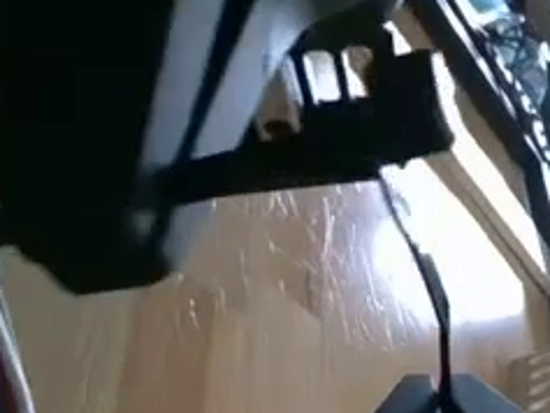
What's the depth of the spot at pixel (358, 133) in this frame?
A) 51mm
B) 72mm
B
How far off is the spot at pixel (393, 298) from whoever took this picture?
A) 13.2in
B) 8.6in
A
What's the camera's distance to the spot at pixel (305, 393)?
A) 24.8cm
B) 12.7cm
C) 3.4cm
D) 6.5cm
A
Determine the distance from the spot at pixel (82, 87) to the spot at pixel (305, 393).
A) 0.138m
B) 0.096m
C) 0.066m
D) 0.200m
D
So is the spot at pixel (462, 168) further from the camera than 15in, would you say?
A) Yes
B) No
A
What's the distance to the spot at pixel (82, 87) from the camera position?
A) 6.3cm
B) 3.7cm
A
